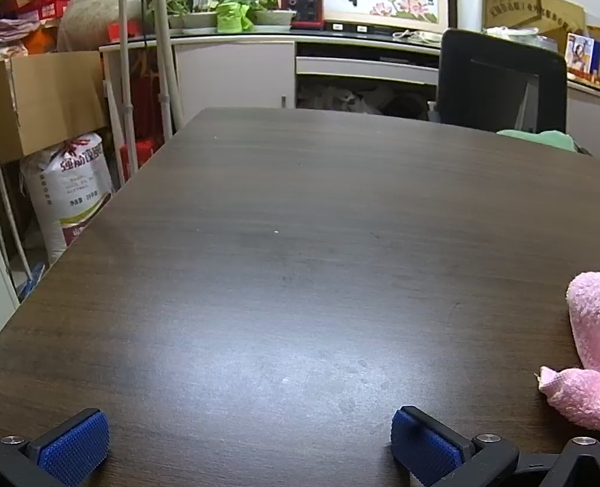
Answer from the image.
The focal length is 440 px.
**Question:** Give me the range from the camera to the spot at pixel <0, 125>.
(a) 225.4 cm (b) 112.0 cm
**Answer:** b

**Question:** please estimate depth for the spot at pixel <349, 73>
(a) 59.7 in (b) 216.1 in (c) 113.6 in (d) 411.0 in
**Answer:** a

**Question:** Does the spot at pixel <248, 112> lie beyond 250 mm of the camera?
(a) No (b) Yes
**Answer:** b

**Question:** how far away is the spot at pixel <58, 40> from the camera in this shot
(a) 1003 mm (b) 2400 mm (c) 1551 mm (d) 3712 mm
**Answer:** c

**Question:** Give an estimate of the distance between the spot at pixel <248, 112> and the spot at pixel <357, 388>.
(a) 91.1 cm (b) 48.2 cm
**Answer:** b

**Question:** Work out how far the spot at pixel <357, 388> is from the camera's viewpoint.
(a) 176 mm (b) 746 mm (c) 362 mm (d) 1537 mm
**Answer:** a

